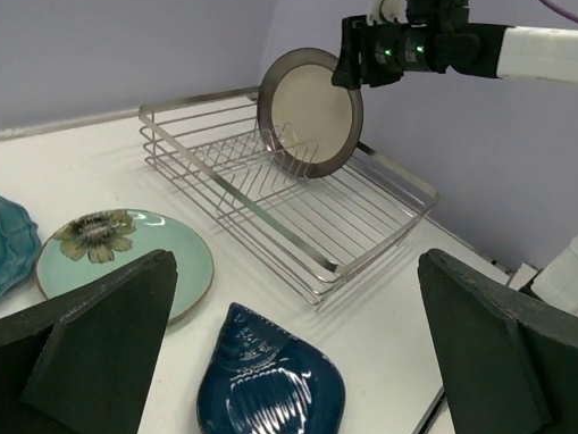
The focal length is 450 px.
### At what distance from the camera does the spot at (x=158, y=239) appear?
It's 61.6 centimeters away.

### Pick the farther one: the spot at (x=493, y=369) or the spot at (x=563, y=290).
My answer is the spot at (x=563, y=290).

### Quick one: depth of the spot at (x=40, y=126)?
Roughly 75.2 centimeters from the viewpoint.

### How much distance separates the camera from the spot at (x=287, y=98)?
I'd say 80.8 centimeters.

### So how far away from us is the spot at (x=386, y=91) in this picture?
About 88.2 centimeters from the camera.

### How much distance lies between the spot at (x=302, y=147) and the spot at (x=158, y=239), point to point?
Looks like 31.6 centimeters.

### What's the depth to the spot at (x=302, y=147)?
80.1 centimeters from the camera.

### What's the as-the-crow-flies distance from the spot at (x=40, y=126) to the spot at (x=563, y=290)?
Somewhere around 80.6 centimeters.

